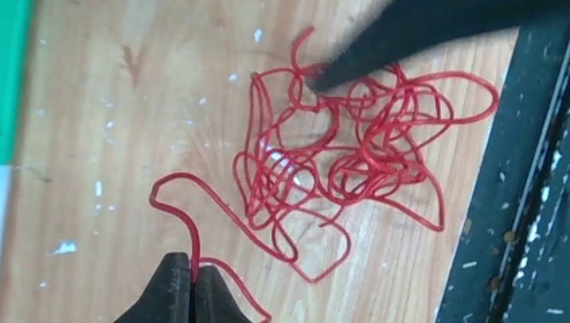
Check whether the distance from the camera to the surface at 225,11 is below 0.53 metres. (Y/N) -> Y.
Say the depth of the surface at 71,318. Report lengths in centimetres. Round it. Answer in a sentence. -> Along the camera's viewing axis, the surface at 71,318 is 34 centimetres out.
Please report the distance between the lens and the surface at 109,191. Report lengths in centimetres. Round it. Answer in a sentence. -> The range from the camera to the surface at 109,191 is 33 centimetres.
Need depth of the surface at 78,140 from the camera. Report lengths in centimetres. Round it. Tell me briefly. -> The surface at 78,140 is at a depth of 32 centimetres.
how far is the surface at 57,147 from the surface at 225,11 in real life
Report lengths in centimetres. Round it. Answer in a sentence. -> The actual distance between the surface at 225,11 and the surface at 57,147 is close to 12 centimetres.
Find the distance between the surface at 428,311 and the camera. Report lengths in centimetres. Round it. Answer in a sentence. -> From the viewpoint of this photo, the surface at 428,311 is 35 centimetres away.
